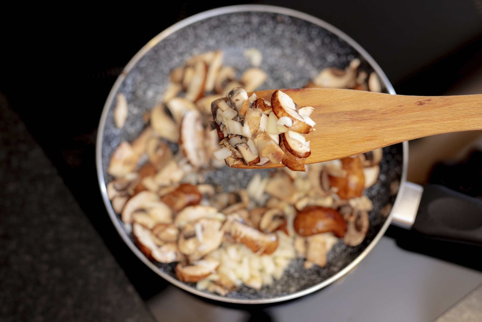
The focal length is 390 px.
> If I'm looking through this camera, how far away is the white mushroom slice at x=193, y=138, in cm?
34.1 cm
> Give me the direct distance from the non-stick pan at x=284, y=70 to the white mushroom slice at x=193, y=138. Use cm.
11.4 cm
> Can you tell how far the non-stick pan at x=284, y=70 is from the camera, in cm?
37.5 cm
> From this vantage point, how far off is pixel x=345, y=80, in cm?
35.6 cm
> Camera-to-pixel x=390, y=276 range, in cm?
34.5 cm
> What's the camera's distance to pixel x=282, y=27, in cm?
36.1 cm
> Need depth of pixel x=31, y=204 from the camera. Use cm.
39.6 cm
